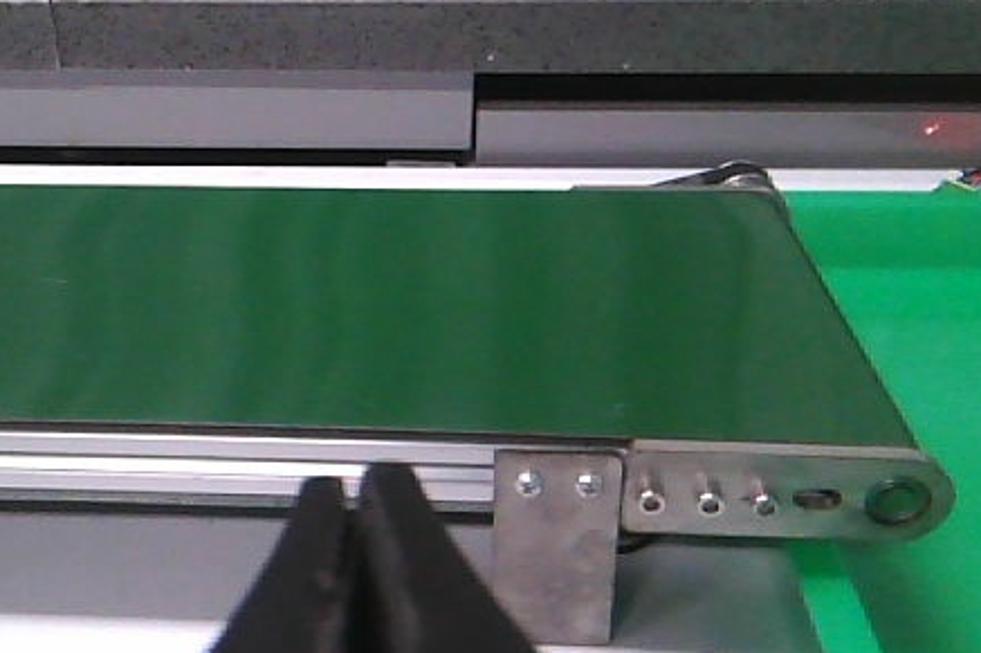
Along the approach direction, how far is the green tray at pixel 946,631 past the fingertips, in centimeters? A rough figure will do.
15 centimeters
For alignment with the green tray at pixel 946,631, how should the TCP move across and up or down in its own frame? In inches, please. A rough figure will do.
6 inches to the right / 5 inches down
